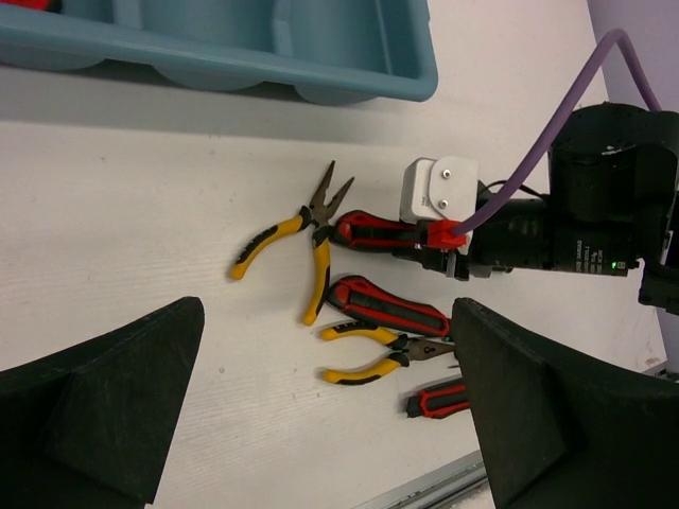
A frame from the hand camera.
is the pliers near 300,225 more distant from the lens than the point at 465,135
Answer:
no
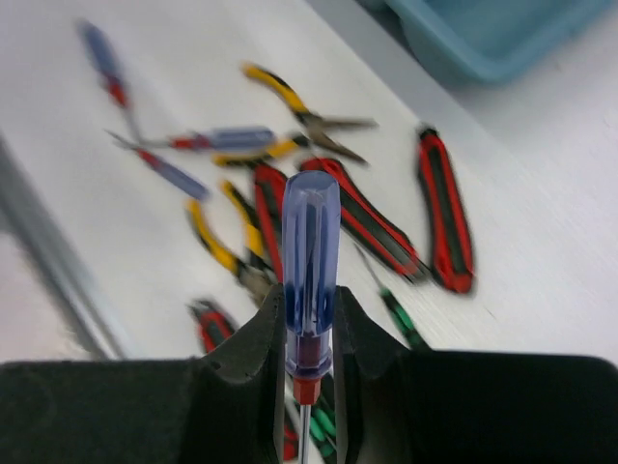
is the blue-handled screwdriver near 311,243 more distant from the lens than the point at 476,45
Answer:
no
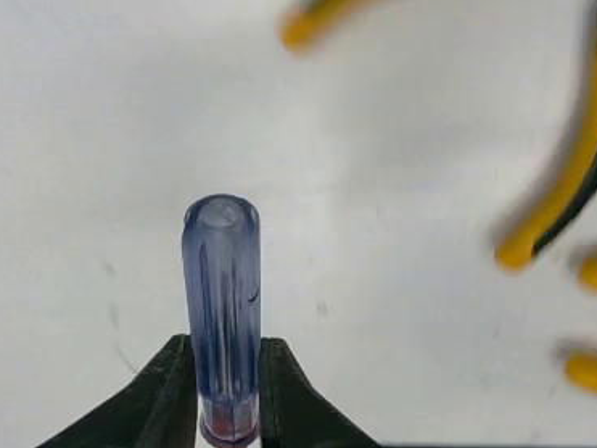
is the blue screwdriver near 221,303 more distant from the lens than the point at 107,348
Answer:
no
